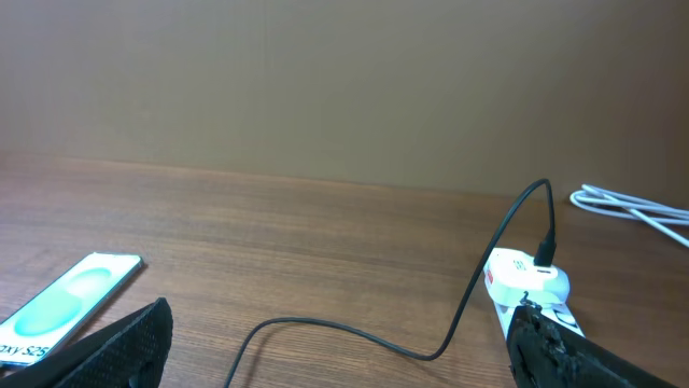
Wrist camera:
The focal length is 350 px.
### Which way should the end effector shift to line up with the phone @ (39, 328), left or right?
left

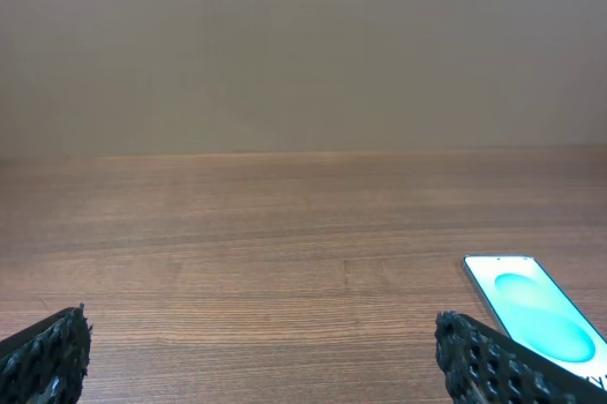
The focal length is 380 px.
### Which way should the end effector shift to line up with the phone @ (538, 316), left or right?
right

